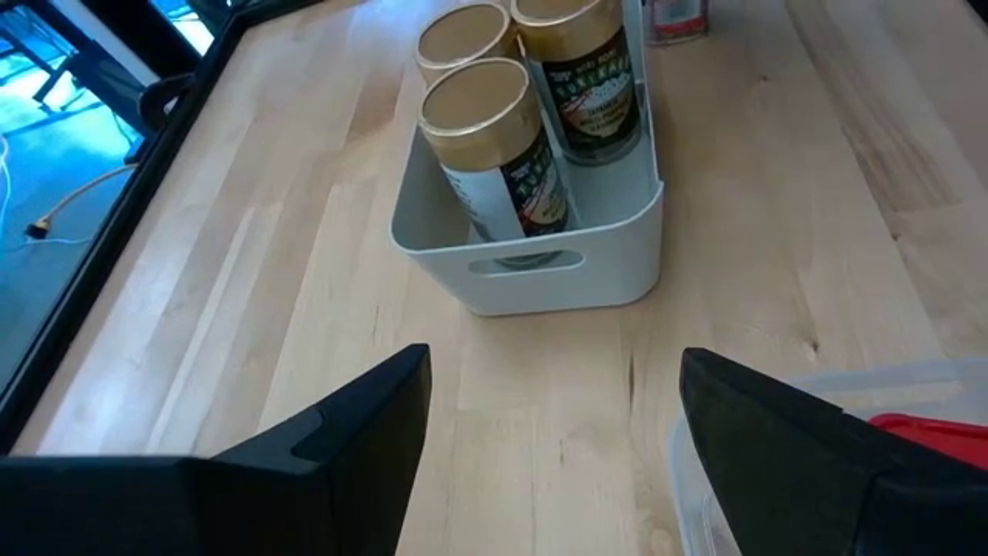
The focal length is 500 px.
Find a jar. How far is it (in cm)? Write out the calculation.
Position in the image: (471, 33)
Opposite edges: (415, 52), (515, 27)
Size in pixels = sqrt((515 - 415)^2 + (52 - 27)^2) = 103 px
True size ≈ 5.9 cm
Depth = focal length * true size / size in pixels = 500 * 5.9 / 103 = 28.6 cm
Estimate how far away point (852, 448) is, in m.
0.063
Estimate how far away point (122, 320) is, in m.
0.437
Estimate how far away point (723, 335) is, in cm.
25.8
